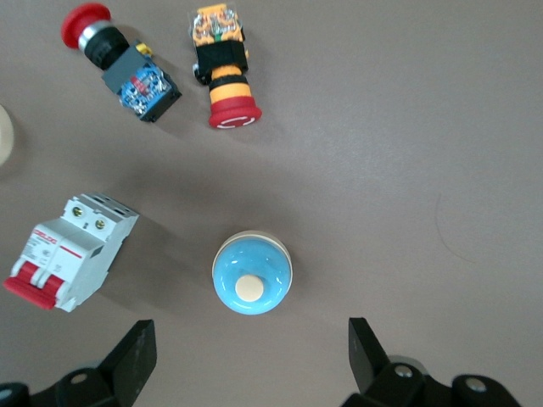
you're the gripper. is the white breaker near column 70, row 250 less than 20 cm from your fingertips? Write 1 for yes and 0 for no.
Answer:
1
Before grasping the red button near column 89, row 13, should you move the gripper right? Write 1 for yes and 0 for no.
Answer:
0
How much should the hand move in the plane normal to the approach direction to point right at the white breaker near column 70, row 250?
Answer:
left 11.6 cm; up 2.6 cm
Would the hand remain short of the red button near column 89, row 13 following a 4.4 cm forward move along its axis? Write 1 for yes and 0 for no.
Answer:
1
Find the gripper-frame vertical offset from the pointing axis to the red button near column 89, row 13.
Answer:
up 17.9 cm
